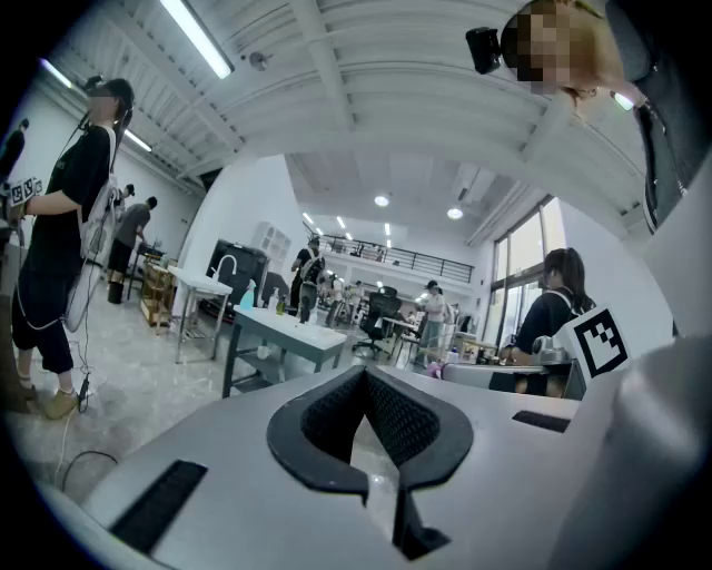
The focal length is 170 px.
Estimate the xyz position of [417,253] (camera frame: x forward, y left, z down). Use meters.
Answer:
(6.829, -2.400, -1.285)

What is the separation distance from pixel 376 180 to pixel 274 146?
17.521ft

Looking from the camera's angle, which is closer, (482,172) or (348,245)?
(482,172)

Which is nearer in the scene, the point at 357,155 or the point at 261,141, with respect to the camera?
the point at 261,141

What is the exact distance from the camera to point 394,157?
16.027ft

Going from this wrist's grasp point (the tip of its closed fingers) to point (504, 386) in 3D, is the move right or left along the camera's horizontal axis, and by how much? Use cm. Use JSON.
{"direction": "right", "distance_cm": 12.6}

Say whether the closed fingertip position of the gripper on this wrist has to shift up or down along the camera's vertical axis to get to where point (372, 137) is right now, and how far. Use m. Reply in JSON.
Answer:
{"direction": "up", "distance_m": 1.537}

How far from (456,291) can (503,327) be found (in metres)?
2.428

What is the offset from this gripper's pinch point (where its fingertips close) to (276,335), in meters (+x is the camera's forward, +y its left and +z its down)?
(0.734, 0.469, 0.232)

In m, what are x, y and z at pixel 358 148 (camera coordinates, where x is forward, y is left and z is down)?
(1.530, 0.022, -1.459)

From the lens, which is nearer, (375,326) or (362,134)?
(362,134)

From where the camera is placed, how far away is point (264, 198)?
10.122 feet

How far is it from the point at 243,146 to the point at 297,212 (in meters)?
2.552

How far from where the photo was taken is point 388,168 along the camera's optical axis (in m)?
5.443

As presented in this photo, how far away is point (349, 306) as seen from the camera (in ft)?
20.197

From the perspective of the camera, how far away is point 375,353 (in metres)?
2.548

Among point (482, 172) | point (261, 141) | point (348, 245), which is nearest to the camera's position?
point (261, 141)

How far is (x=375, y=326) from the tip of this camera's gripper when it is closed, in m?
2.449

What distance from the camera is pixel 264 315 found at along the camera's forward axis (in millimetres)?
1016

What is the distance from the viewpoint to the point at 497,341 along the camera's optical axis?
386.1 centimetres

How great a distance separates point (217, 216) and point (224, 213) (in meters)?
0.103

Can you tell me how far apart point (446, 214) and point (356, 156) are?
431.0cm

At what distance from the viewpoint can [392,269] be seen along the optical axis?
6.700 metres

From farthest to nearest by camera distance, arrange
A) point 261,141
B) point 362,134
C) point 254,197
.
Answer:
point 254,197
point 261,141
point 362,134

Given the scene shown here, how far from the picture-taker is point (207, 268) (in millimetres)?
1745

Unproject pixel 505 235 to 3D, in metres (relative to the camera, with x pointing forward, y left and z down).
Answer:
(4.573, -4.925, -1.645)

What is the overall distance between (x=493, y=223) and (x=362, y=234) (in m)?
5.354
